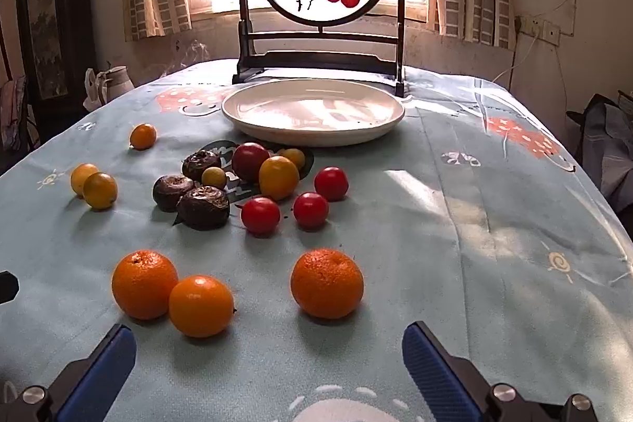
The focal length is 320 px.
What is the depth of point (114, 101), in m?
0.58
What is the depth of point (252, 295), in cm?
21.0
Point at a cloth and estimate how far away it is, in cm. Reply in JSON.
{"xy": [473, 229], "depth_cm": 23.2}
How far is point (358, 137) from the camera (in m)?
0.34
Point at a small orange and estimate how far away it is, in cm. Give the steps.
Pixel: (200, 299)
Endpoints: (201, 275), (201, 337)
Span in pixels = 337 − 275 = 62 px
Physical span ≈ 3.6 cm
Distance from the camera = focal length × physical span / span in pixels = 320 × 3.6 / 62 = 18.6 cm
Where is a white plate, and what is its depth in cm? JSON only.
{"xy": [313, 113], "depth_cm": 44.7}
